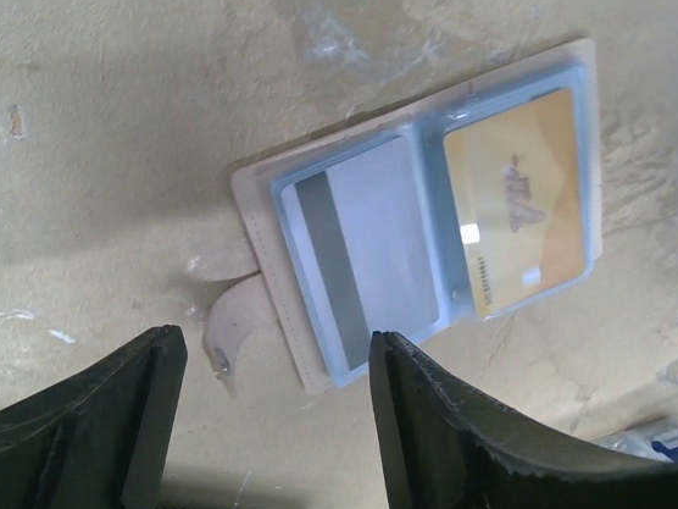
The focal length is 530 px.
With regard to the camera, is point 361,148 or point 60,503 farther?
point 361,148

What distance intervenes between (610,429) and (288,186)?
10.76 inches

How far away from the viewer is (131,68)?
159 millimetres

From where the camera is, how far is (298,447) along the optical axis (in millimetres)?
240

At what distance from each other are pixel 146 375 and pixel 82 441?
0.034 meters

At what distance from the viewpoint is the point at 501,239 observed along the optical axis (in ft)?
0.728

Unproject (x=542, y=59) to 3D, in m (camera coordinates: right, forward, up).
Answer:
(0.083, 0.221, 0.080)

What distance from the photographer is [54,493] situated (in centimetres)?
7.0

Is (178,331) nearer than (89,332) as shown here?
Yes

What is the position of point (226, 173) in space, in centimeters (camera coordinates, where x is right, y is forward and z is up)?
(-4.0, 18.3, 2.8)

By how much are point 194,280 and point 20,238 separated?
59mm

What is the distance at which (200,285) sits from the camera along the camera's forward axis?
0.193 m

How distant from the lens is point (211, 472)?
8.85 inches

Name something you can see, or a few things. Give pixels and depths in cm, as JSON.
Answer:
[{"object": "grey-blue card", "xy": [363, 249], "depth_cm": 21.1}]

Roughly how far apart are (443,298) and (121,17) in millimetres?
165

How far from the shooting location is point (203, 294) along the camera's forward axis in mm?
194

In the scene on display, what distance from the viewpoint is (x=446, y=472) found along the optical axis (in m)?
0.079
